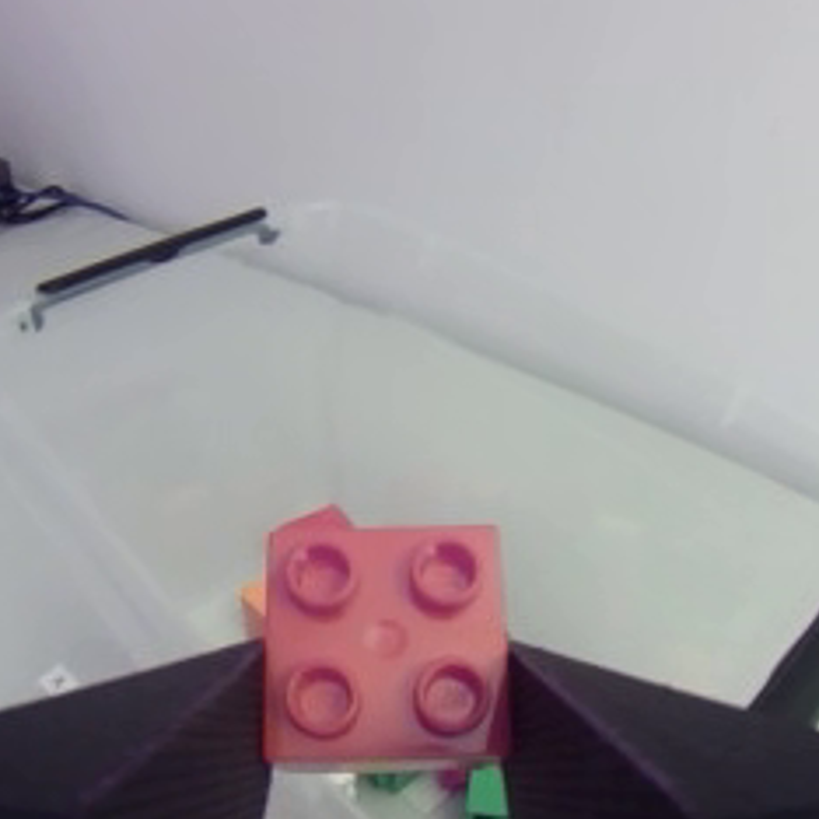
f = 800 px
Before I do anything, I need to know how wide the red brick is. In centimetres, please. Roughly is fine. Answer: ~3 centimeters
